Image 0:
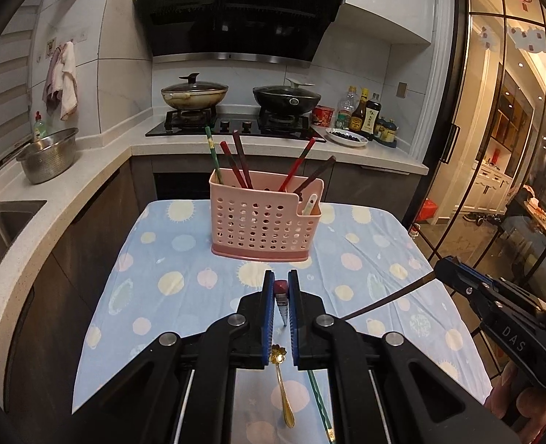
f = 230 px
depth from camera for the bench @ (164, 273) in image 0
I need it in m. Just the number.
0.348
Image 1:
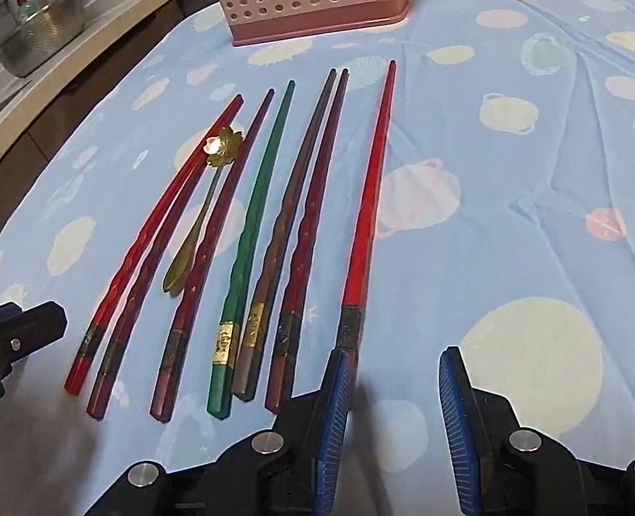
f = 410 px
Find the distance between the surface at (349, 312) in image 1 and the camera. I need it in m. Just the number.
0.156
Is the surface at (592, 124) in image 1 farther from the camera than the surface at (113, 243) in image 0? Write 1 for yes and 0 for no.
0
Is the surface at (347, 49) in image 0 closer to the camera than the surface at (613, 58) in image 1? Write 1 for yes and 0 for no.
0
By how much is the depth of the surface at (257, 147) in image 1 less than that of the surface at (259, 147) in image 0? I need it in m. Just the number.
0.511
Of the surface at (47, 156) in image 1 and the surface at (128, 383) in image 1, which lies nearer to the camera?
surface at (128, 383) in image 1
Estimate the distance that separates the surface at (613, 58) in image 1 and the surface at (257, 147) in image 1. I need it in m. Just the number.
0.255
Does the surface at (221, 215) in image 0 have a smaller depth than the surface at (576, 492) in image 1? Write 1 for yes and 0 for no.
0
